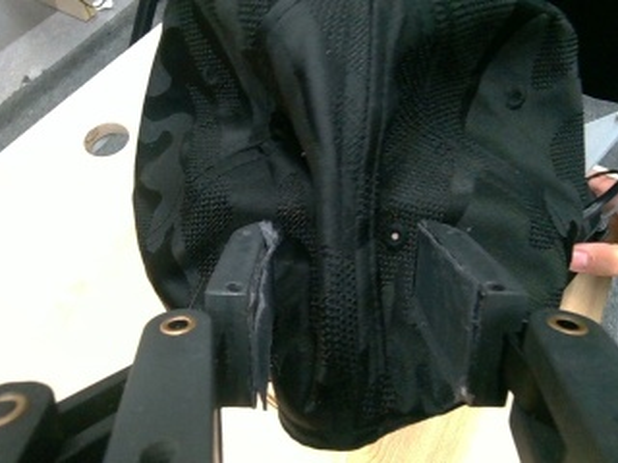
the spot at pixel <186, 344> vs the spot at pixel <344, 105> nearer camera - The spot at pixel <186, 344>
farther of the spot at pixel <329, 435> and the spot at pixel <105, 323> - The spot at pixel <105, 323>
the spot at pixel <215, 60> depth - 12.4 cm
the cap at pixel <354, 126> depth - 10.5 cm
